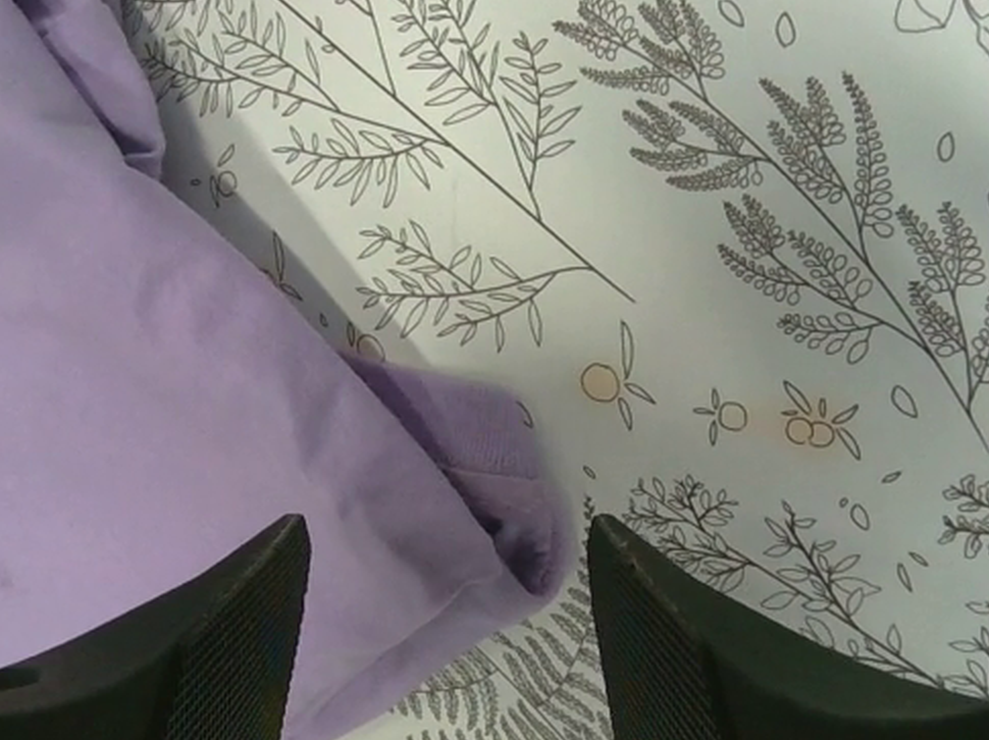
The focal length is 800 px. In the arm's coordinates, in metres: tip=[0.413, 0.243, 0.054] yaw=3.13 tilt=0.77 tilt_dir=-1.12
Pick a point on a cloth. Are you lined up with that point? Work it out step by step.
Cloth: at (66, 398)
Going straight down, the gripper lands at: (494, 497)
Error right in the image ~ -0.108 m
Error up in the image ~ 0.017 m
Image right, in the arm's axes = (cos(yaw), sin(yaw)) = (cos(3.13), sin(3.13)) = (-1.000, 0.012)
Image up, in the arm's axes = (-sin(yaw), cos(yaw)) = (-0.012, -1.000)
Move = error right * image right + error up * image up = -0.108 * (-1.000, 0.012) + 0.017 * (-0.012, -1.000) = (0.108, -0.018) m
Goal = tip + move = (0.413, 0.243) + (0.108, -0.018) = (0.521, 0.225) m
Length of the move = sqrt(0.108**2 + (-0.018)**2) = 0.109 m
Lined up (within 0.02 m)? 0.109 >= 0.02, so no
